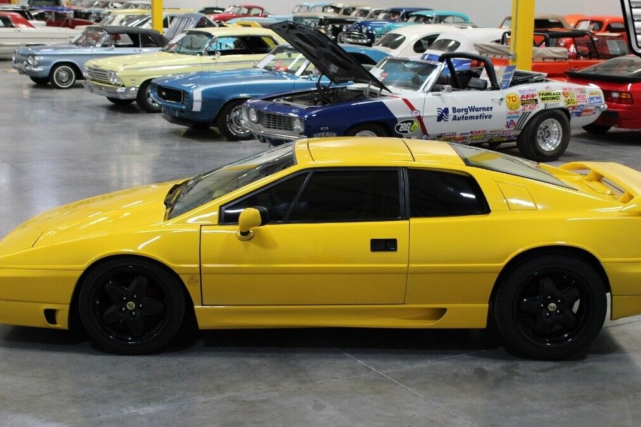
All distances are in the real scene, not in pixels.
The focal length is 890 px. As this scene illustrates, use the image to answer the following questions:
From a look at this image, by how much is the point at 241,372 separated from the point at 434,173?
62.9 inches

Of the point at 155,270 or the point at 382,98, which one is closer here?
the point at 155,270

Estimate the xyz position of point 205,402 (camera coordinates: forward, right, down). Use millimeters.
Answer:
(4564, -591, 970)

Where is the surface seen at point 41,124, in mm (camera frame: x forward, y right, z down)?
(14849, -4625, -1482)

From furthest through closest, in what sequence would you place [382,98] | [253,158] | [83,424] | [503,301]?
1. [382,98]
2. [253,158]
3. [503,301]
4. [83,424]

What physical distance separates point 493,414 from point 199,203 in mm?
2090

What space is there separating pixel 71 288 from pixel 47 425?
0.97m

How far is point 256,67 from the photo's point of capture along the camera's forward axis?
1491cm

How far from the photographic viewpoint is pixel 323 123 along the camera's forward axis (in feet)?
34.8

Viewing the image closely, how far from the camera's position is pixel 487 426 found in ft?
14.3

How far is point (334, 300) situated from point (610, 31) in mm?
21418

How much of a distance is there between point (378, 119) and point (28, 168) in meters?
4.35

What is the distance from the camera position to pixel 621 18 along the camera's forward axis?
2490 centimetres

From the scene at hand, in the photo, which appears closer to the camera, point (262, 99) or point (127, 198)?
point (127, 198)

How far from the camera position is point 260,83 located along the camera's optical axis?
13615mm

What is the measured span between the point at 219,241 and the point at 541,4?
25.1 metres

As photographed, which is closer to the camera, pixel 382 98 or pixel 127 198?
pixel 127 198

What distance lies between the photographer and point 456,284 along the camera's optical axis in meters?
5.08

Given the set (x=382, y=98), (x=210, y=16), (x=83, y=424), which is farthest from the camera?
(x=210, y=16)

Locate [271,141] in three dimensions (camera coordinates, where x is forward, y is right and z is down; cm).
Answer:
(1111, -61, -90)

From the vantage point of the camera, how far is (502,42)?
64.7ft

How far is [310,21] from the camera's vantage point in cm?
2802

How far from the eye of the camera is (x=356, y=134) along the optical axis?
10.6 m
